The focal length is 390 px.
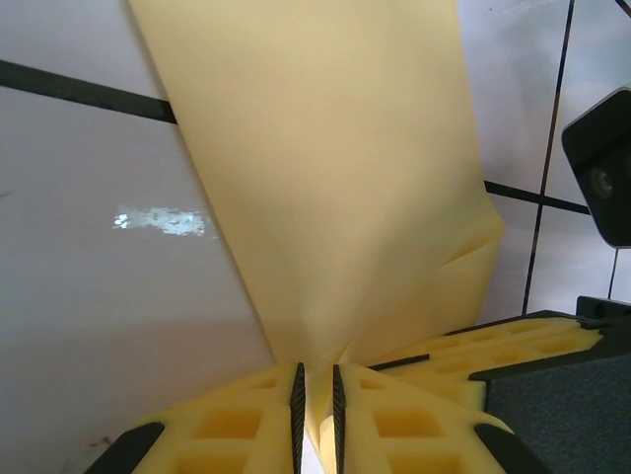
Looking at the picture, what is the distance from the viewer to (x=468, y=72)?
126mm

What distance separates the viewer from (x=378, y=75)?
10.4 centimetres

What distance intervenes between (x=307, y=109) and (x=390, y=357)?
0.241 feet

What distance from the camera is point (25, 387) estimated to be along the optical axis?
0.221 feet

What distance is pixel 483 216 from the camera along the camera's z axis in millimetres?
136

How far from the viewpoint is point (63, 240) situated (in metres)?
0.068

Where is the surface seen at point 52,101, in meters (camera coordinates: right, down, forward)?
(-0.044, -0.023, 0.065)

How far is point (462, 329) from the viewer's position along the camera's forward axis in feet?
0.437

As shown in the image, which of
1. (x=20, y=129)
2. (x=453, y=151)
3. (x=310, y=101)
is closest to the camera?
(x=20, y=129)

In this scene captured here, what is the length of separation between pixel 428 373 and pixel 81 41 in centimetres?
10.0

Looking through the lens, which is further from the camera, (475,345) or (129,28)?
(475,345)

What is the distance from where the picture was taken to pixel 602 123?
0.106 metres

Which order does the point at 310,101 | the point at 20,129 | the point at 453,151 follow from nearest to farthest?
1. the point at 20,129
2. the point at 310,101
3. the point at 453,151

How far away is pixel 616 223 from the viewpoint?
11.5 cm

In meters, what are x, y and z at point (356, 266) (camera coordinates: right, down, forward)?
(0.012, 0.007, 0.106)

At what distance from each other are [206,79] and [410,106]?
2.38 inches

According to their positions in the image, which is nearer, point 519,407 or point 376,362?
point 519,407

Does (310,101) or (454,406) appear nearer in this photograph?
(454,406)

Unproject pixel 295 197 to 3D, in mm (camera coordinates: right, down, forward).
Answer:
(-4, -10, 94)

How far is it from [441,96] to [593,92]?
0.111m

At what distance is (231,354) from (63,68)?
0.212ft

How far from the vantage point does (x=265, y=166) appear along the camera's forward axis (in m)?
0.089

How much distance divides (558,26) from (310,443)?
0.587 ft
